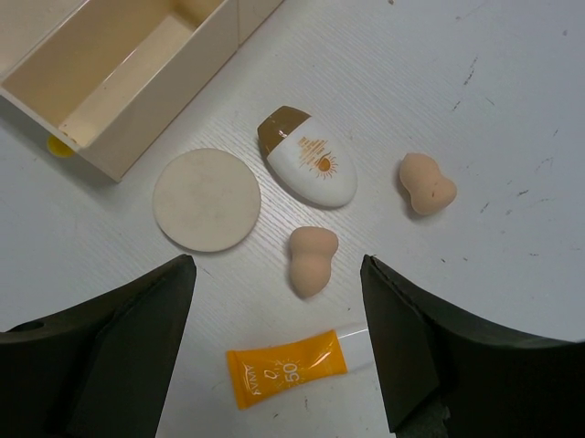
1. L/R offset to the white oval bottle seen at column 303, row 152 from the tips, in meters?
0.015 right
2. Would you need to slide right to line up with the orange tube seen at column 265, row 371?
No.
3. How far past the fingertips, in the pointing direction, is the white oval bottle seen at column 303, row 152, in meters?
0.154
